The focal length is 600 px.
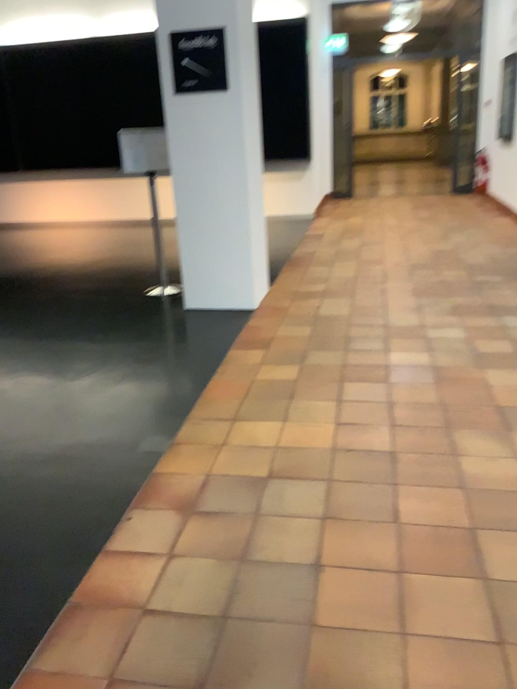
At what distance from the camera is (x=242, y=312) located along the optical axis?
4.51m

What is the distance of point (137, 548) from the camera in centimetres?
202

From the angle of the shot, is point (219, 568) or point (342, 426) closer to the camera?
point (219, 568)

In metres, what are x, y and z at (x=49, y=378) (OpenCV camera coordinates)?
(-1.22, 0.20, 3.51)

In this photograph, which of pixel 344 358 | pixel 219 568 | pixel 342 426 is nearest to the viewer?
pixel 219 568

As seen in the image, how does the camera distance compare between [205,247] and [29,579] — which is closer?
[29,579]

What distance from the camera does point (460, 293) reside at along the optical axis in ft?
15.1

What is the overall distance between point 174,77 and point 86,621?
3.69 m

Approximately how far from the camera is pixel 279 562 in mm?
1915

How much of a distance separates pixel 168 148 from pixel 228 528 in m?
3.18

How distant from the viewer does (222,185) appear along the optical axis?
4.46 m

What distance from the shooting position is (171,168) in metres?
4.49

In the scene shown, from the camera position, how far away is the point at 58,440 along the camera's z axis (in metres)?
2.78

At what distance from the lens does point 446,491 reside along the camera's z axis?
2.22 m

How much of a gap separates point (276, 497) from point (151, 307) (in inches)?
111

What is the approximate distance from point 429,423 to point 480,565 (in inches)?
36.8

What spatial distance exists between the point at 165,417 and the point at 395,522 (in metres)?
1.30

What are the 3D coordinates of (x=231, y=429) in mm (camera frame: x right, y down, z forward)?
(-126, 392, 2795)

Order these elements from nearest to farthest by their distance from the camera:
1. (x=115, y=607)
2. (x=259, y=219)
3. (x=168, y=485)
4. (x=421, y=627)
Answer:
(x=421, y=627) → (x=115, y=607) → (x=168, y=485) → (x=259, y=219)

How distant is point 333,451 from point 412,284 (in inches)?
105

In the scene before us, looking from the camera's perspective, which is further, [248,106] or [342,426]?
[248,106]

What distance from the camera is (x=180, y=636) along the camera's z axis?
5.46 feet

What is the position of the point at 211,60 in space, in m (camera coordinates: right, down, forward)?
(-0.33, -1.97, 4.17)
